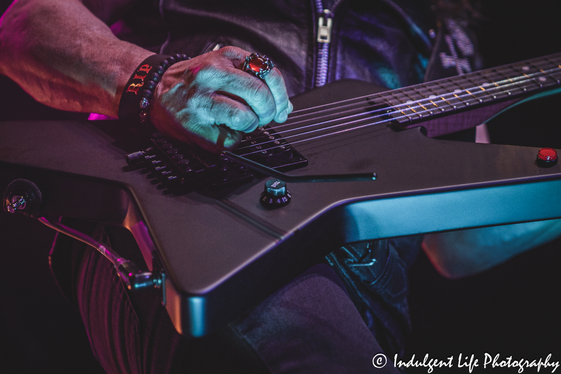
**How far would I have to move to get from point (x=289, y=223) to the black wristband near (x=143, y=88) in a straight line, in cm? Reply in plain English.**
The real-world distance between point (x=289, y=223) and the black wristband near (x=143, y=88) is approximately 17.9 cm.

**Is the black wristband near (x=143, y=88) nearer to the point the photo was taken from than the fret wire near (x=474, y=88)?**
Yes.

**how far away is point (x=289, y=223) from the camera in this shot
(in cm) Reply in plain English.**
The distance from the camera to point (x=289, y=223) is 26.8 cm.

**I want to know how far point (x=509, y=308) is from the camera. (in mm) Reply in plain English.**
Point (x=509, y=308) is at a depth of 588 mm.

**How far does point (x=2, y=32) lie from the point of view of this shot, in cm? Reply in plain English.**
Point (x=2, y=32) is at a depth of 43.5 cm.

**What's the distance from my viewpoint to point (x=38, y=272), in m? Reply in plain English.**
From where the picture was taken, point (x=38, y=272) is about 0.511 m away.

